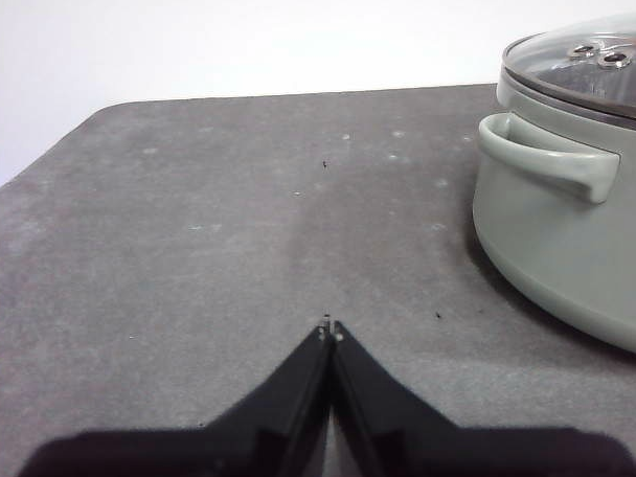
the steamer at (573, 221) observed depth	9.5 in
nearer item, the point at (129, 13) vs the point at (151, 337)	The point at (151, 337)
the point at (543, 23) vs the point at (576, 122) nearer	The point at (576, 122)
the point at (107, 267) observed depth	15.0 in
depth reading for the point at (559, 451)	2.1 in
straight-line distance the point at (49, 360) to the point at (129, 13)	22.8 in
